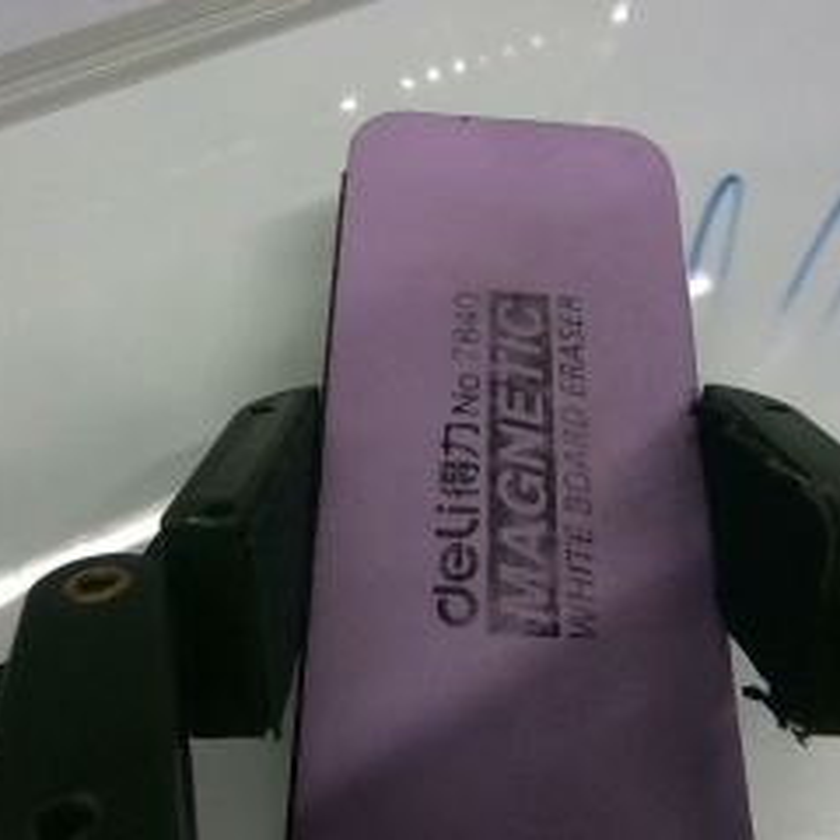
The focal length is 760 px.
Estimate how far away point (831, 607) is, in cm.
6.9
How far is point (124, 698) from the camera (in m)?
0.053
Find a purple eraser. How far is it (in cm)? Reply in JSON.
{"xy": [523, 705], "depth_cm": 7.9}
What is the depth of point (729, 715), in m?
0.080
